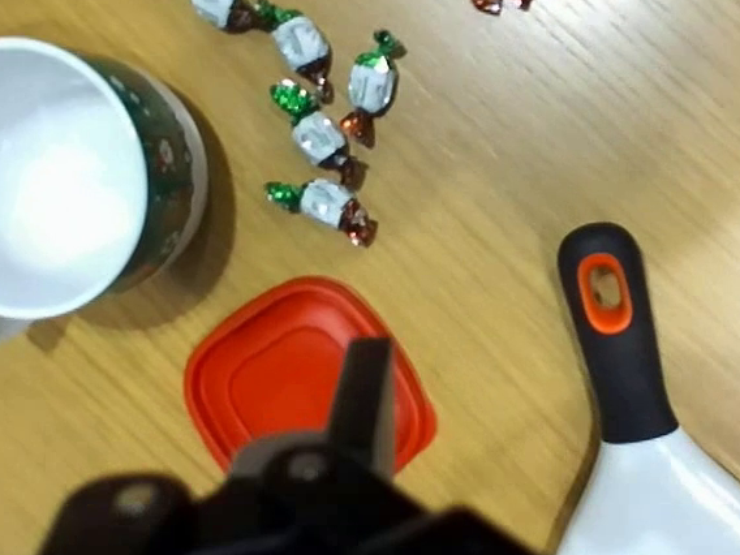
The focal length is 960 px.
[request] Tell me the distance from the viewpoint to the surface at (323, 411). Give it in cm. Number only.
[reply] 49.6
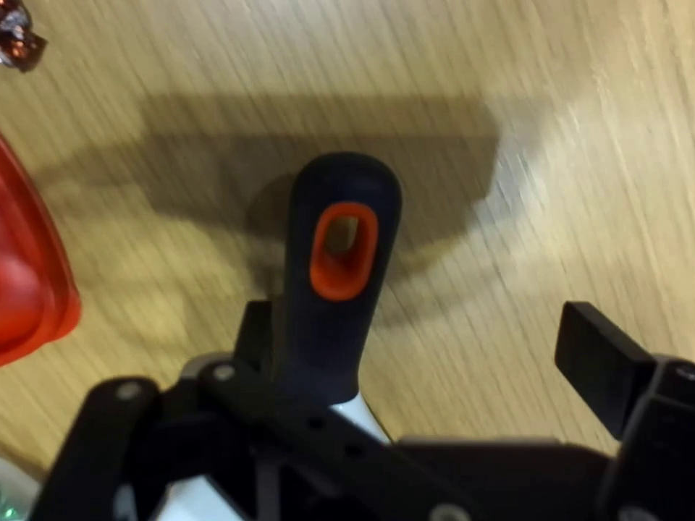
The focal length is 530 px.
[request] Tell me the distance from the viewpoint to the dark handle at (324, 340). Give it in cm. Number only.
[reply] 20.0
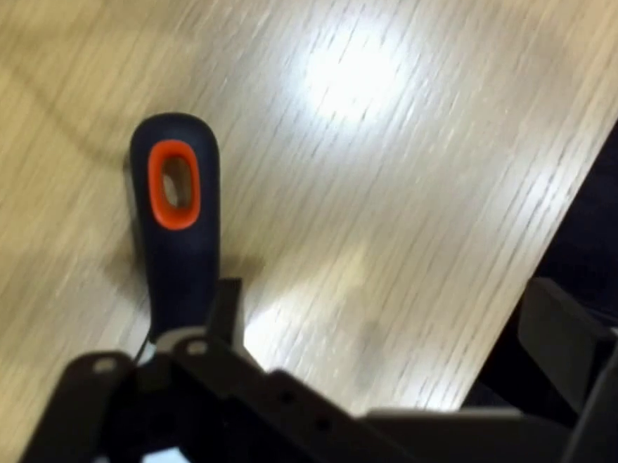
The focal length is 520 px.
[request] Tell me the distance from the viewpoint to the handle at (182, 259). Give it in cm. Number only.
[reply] 20.1
